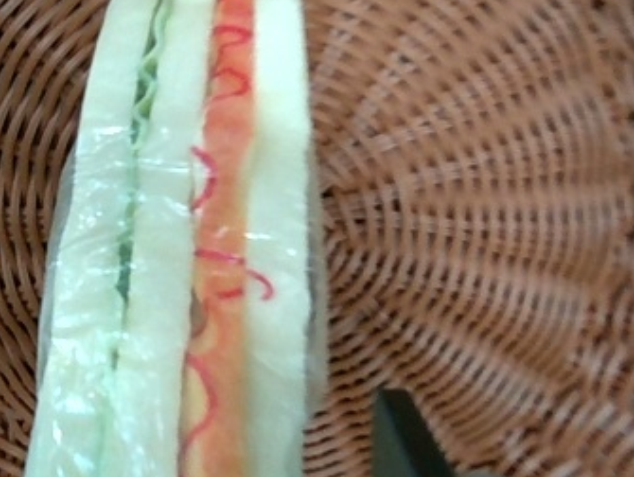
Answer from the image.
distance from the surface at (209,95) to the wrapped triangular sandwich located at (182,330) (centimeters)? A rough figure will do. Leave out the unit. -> 5
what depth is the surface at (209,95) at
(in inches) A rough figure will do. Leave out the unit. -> 6
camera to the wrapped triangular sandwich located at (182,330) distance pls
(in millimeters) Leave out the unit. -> 135
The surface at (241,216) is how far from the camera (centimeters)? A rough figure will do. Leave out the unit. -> 15
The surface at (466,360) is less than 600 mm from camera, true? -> yes
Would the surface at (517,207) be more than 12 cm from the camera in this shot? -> yes
